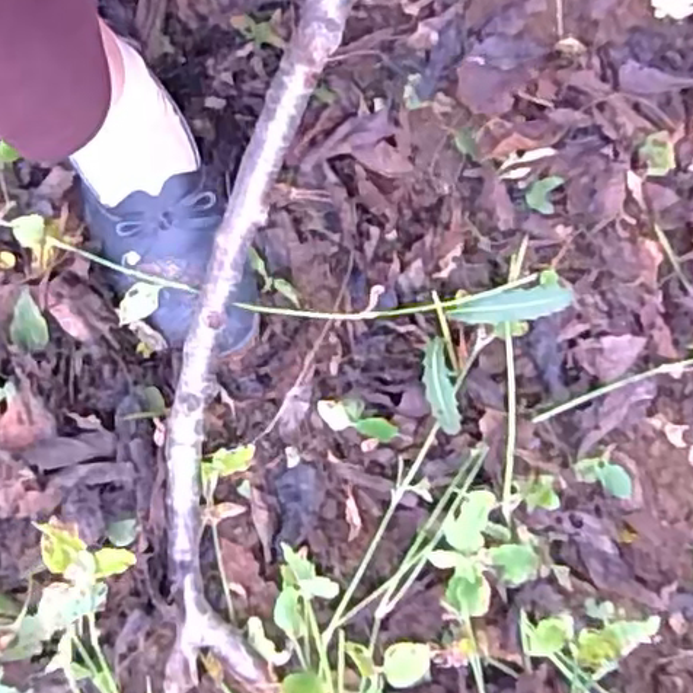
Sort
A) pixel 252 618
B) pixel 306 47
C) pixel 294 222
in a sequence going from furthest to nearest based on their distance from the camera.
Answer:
pixel 294 222, pixel 252 618, pixel 306 47

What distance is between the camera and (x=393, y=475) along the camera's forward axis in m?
0.579

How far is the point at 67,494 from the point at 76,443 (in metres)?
0.032

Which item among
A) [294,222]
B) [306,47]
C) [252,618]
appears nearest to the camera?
[306,47]

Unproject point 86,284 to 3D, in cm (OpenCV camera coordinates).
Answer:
(-17.4, -4.1, 54.6)

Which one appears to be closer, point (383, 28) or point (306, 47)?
point (306, 47)

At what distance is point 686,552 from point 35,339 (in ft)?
1.512

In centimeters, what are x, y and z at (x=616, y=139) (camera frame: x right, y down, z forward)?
(18.8, -14.7, 62.8)

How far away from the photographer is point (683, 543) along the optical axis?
60.7 centimetres

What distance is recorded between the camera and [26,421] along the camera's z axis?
19.94 inches

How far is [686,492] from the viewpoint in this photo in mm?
606

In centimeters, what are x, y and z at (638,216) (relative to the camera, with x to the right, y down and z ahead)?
(20.4, -9.3, 63.3)

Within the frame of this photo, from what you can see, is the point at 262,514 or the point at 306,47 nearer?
the point at 306,47

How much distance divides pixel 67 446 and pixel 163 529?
8.2 centimetres

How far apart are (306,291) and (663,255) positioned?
252 millimetres

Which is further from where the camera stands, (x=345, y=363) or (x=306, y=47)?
(x=345, y=363)

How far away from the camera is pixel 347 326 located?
1.917 feet

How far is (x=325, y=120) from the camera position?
610mm

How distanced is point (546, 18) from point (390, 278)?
239mm

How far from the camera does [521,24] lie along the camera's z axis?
0.645m

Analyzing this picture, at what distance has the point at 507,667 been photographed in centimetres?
56.1

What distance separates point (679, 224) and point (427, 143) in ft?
0.607

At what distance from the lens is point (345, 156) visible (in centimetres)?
61.3
